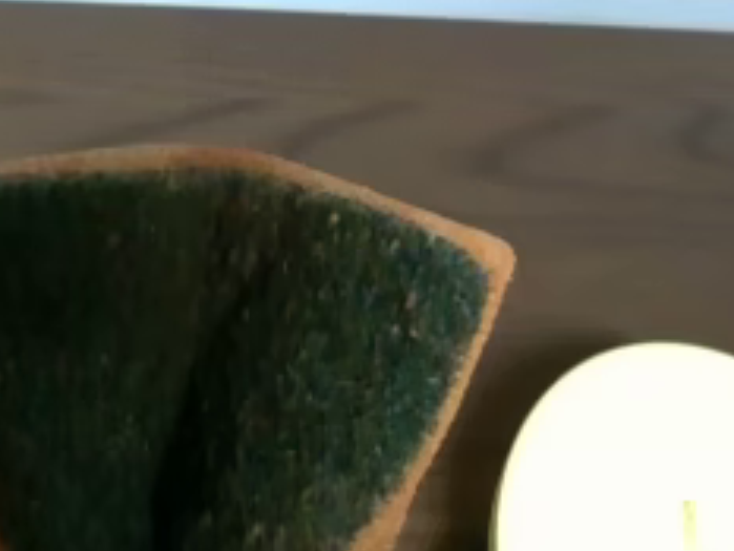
Straight-line distance, the spot at (499, 26) to the spot at (118, 212), in inches? Leave out the unit.
Answer: 21.7
Which is the more distant of the spot at (159, 58) and the spot at (499, 26)?
Answer: spot at (499, 26)
From where this photo was taken, how far away is the spot at (146, 310), in inches? Leave out the unit.
Answer: 3.1
The spot at (118, 212) — depth, in inches? Leave out the unit.
Answer: 3.1
Straight-line distance, the spot at (285, 89) to the spot at (177, 373), in inches? Leave out the unit.
Answer: 17.7
Give the depth of the spot at (96, 231) relative to the camera. Measure in inches. Leave out the unit.
Answer: 3.1
